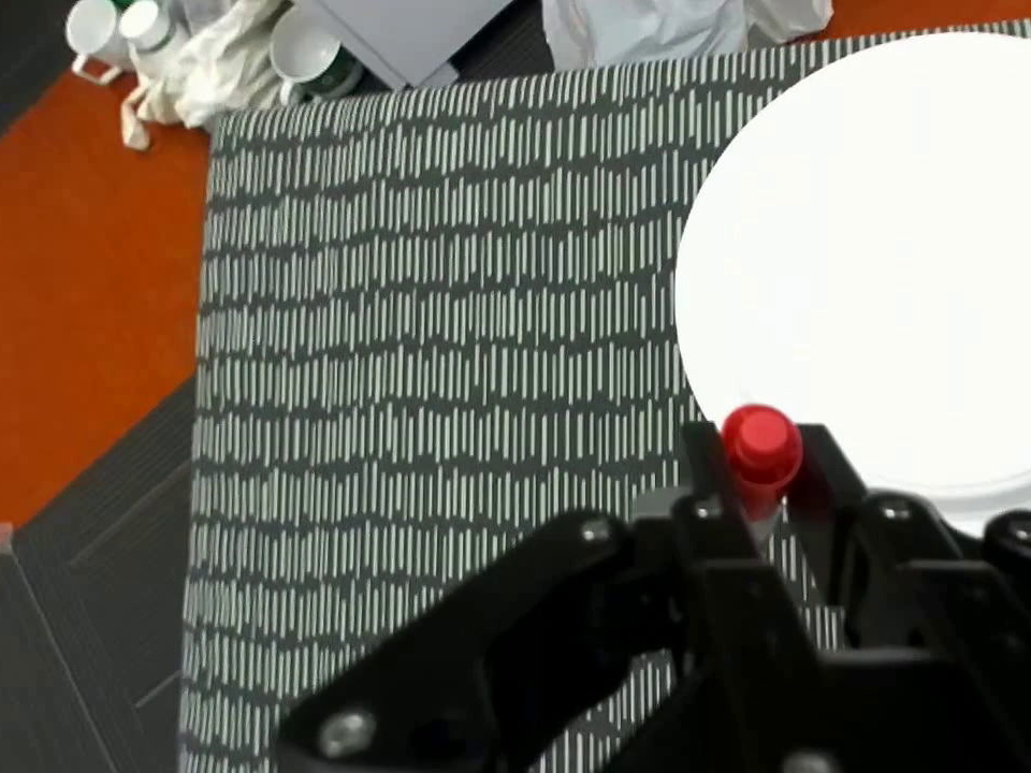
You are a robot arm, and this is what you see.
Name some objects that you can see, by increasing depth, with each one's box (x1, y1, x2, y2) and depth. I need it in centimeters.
1. white mug: [268, 9, 363, 104], 108.9 cm
2. white plastic bag: [121, 0, 285, 150], 112.8 cm

